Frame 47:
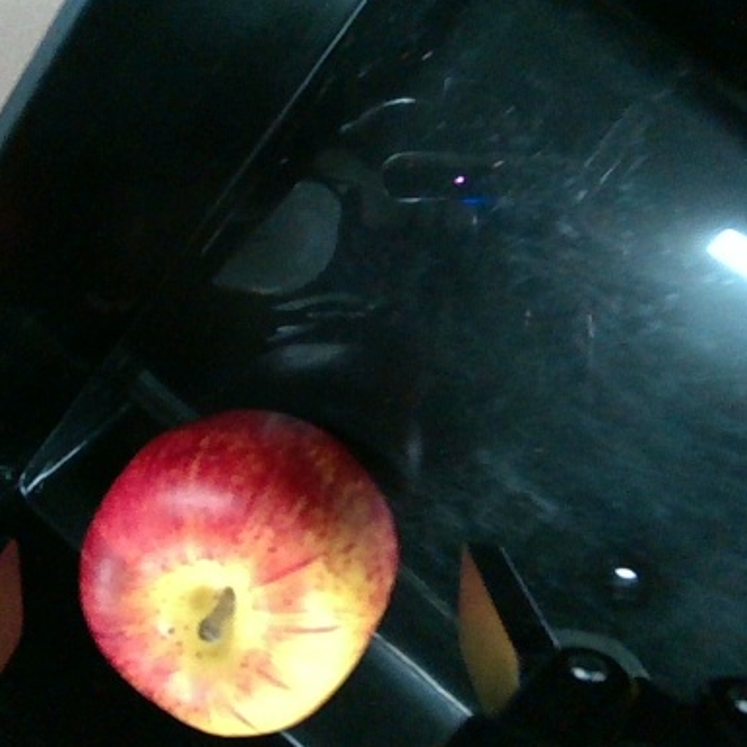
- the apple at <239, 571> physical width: 0.064 metres
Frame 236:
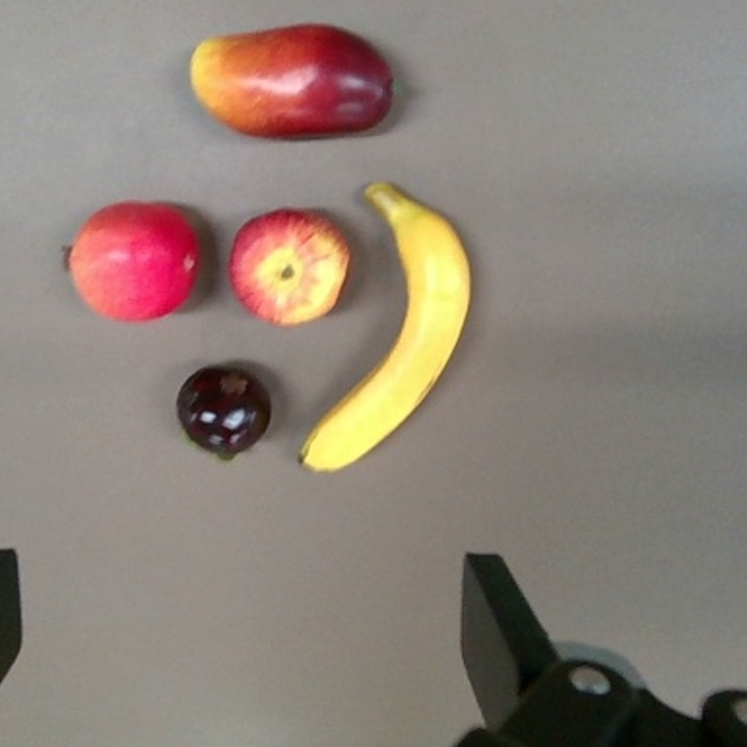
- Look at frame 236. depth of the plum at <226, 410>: 0.472 metres
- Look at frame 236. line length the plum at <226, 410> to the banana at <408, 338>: 0.122 metres
